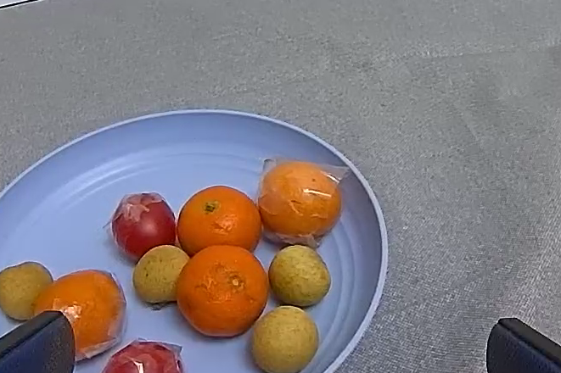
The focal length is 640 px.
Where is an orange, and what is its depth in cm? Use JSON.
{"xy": [224, 285], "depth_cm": 25.1}
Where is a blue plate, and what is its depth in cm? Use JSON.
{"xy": [54, 212], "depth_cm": 32.5}
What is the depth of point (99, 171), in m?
0.34
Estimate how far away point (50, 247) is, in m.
0.31
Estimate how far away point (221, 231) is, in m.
0.28
